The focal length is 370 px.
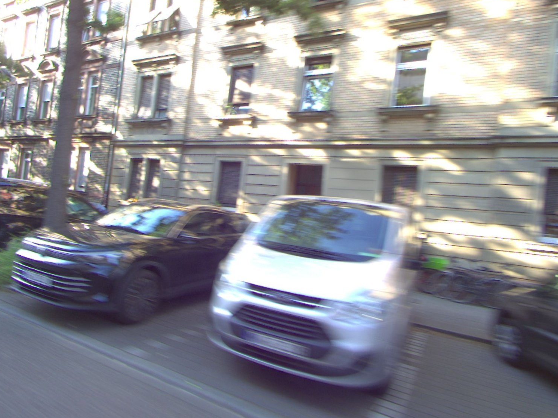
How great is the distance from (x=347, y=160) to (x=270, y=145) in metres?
2.71

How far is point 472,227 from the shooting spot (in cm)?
1003

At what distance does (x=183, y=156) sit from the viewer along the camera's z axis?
14.5 metres

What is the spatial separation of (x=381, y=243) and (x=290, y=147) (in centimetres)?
791

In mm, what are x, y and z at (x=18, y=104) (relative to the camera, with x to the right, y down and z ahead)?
(-14783, -5725, 20224)

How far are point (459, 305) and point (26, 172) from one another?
2150 cm

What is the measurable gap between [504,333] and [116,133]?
15.7 metres

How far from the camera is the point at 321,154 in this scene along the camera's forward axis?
1202cm

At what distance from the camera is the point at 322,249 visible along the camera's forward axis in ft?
12.8

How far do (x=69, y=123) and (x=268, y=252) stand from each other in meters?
5.17

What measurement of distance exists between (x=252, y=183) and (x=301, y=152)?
2.05 meters

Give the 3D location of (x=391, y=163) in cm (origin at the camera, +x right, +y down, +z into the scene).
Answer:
(325, -127, 1108)

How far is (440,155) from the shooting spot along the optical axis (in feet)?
34.6

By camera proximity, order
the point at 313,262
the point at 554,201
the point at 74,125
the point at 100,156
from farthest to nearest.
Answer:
1. the point at 100,156
2. the point at 554,201
3. the point at 74,125
4. the point at 313,262

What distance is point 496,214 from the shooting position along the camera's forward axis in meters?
9.74

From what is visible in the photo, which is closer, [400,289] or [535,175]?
[400,289]

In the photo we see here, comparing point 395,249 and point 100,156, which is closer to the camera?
point 395,249

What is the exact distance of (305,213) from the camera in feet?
18.4

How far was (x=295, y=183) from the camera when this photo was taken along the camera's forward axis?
13.4 m

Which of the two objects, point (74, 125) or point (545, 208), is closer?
point (74, 125)

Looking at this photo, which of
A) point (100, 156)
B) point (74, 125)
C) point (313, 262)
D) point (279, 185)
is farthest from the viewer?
point (100, 156)

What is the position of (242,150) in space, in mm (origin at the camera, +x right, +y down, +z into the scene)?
(-1335, -2033, 13289)

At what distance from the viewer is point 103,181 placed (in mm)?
16123
